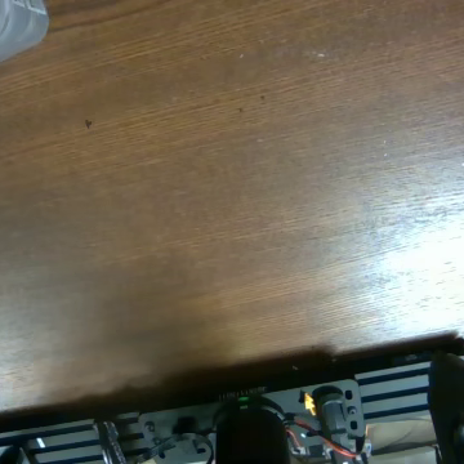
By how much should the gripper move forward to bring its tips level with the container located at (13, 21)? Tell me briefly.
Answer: About 19.3 cm, forward only.
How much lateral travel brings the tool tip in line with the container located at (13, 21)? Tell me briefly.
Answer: Around 10.5 cm to the left.
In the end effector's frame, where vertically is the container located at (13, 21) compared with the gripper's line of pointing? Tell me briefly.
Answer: Jog 8.2 cm up.
